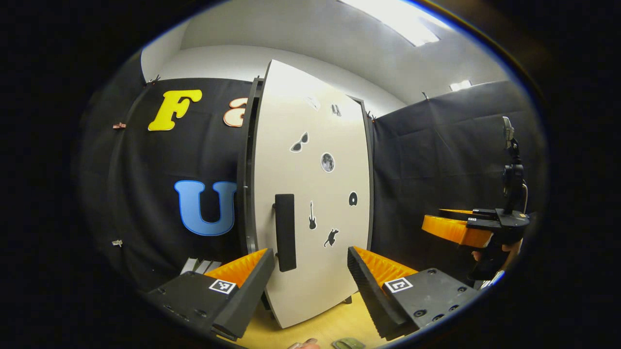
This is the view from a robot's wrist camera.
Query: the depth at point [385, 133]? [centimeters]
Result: ~123.5 centimeters
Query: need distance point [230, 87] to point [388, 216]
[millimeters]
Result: ~1579 millimeters
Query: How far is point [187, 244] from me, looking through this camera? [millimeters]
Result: ~549 millimeters
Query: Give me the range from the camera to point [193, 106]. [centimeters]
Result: ~63.5 centimeters
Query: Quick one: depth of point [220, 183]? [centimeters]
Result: ~69.6 centimeters
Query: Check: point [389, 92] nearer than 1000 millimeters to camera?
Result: no
